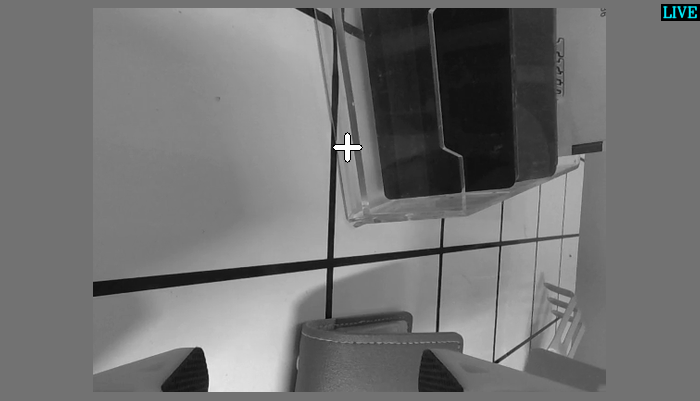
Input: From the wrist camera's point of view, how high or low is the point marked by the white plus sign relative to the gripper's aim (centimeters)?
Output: Up: 3.4 centimetres
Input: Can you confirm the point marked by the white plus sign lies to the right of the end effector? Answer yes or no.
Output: Yes
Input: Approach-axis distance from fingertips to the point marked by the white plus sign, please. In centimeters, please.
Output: 9.2 centimetres
